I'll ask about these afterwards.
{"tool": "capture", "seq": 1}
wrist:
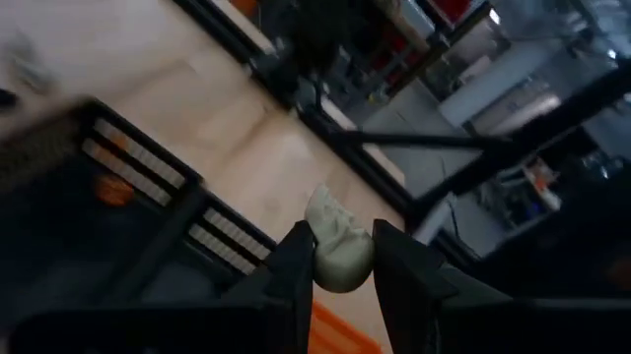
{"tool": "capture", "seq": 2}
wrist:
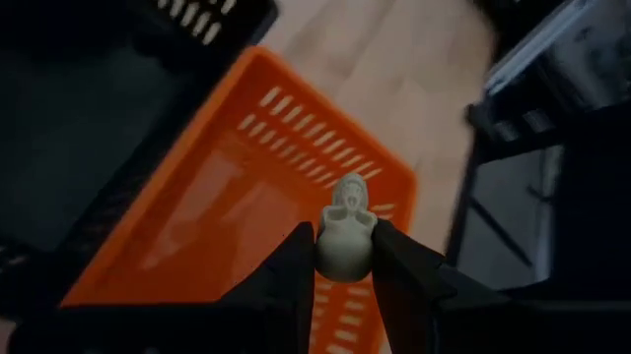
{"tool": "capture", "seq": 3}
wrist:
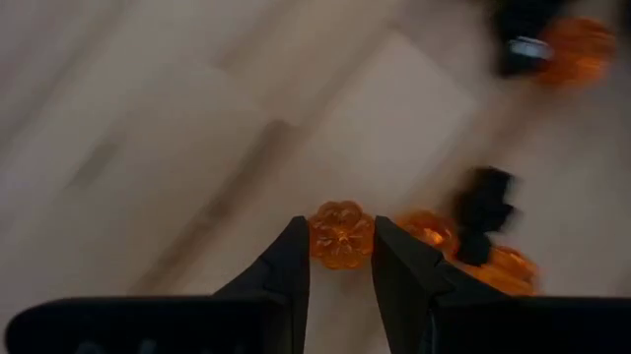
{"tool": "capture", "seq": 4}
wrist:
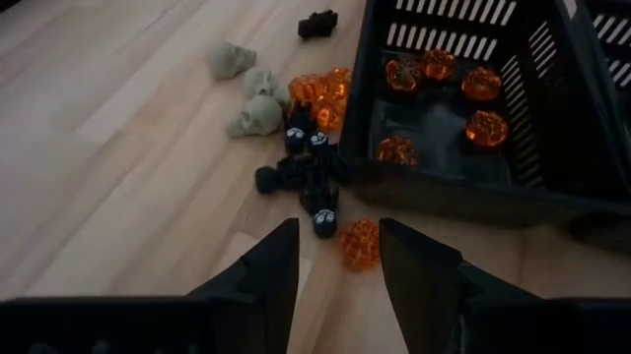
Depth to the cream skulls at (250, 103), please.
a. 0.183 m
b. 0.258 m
a
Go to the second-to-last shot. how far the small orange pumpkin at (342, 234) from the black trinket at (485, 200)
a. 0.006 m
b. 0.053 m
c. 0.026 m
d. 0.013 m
b
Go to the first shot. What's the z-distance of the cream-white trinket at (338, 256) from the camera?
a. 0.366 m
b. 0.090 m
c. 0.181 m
b
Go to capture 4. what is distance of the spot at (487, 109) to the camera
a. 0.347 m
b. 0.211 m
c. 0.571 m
b
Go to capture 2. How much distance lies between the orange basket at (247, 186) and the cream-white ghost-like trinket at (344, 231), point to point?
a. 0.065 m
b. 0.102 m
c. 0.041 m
b
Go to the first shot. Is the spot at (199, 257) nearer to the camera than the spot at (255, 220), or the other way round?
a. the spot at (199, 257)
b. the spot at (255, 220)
a
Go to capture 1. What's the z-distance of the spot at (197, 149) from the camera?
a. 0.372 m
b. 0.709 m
a
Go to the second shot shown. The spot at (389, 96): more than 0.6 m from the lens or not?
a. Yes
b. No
b
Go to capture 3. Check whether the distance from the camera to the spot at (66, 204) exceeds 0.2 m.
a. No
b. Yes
a
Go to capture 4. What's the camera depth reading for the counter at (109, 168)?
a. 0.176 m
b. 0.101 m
a
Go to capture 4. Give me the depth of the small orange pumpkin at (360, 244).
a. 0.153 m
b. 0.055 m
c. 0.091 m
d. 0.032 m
a
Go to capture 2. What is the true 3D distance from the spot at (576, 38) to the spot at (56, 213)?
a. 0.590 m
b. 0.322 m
a
